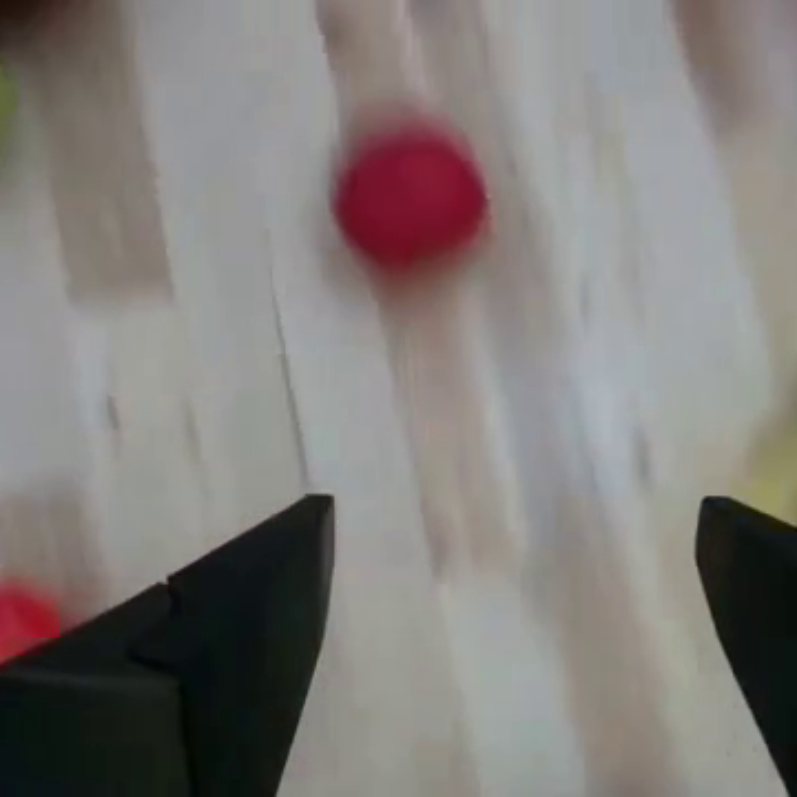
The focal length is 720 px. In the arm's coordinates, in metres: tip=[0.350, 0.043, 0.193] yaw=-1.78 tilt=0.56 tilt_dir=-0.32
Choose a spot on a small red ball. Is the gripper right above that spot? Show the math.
Small red ball: at (410, 195)
Where the gripper would land: (443, 538)
Offset right in the picture ≈ -0.017 m
Offset up in the picture ≈ 0.136 m
Picture right, in the arm's axes = (cos(yaw), sin(yaw)) = (cos(-1.78), sin(-1.78)) = (-0.208, -0.978)
Picture up, in the arm's axes = (-sin(yaw), cos(yaw)) = (0.978, -0.208)
Move = offset right · picture right + offset up · picture up = -0.017 · (-0.208, -0.978) + 0.136 · (0.978, -0.208) = (0.137, -0.012) m
Target = tip + move = (0.350, 0.043) + (0.137, -0.012) = (0.487, 0.031) m
Distance to move = √(0.137² + (-0.012)²) = 0.138 m
Lined up (within 0.02 m)? 0.138 ≥ 0.02, so no
